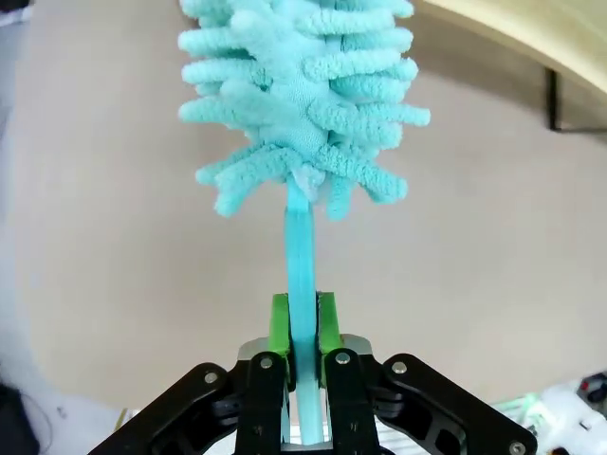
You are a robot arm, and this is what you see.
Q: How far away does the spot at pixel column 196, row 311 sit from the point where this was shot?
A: 32.7 cm
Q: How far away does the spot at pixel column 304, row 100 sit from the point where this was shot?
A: 10.8 cm
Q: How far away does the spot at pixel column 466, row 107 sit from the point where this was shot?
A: 32.5 cm
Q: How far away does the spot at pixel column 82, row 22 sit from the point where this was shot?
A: 24.4 cm
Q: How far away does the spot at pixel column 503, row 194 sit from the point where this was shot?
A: 35.2 cm
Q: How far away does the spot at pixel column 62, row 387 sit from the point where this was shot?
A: 32.3 cm
